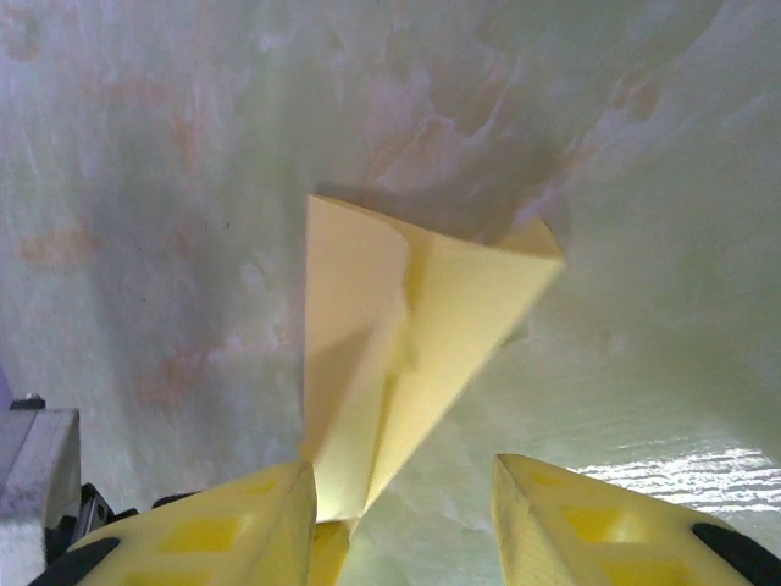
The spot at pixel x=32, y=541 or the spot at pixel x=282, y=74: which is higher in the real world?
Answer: the spot at pixel x=32, y=541
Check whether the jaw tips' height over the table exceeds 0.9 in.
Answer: yes
